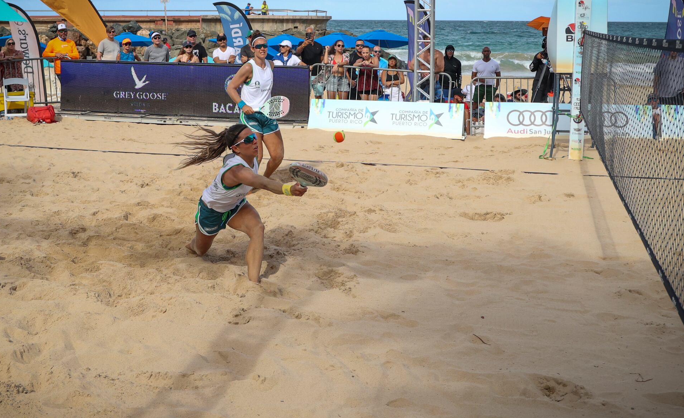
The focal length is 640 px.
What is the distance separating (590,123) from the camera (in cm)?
834

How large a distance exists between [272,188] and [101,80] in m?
11.0

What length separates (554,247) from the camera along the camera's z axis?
19.3 ft

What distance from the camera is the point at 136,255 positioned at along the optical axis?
5.40 m

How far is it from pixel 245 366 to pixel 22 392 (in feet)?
3.80

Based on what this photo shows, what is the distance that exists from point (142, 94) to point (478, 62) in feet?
24.0

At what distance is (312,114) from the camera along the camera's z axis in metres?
12.9

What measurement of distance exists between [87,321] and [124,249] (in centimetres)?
152

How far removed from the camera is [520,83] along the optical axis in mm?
14094

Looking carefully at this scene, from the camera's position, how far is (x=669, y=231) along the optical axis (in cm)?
507

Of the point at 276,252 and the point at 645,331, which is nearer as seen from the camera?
the point at 645,331

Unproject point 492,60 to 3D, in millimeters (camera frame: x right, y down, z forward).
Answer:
(3178, -3141, 13628)

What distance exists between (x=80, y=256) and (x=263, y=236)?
5.41 ft

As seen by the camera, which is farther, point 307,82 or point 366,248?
point 307,82

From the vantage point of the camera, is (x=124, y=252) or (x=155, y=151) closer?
(x=124, y=252)

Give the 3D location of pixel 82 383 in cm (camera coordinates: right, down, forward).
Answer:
(-138, 93, 340)

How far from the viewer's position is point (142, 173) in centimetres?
843

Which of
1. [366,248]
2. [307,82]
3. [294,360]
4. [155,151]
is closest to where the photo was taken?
[294,360]

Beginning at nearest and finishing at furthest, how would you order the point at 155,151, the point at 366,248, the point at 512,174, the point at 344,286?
the point at 344,286 → the point at 366,248 → the point at 512,174 → the point at 155,151

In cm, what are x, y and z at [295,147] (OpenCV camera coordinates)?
(-77, -101, 1059)

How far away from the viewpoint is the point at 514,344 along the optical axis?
394cm

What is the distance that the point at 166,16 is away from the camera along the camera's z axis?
143 ft

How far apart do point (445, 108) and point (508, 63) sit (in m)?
32.3
